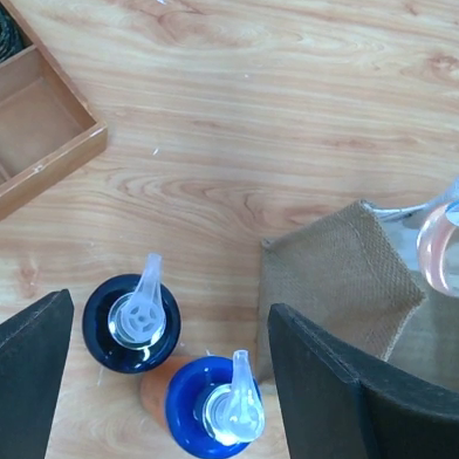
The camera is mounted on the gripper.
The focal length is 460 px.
side shift to align with the bag at 340,296: right 5in
end effector advance needed to reach the bag at 340,296: 4in
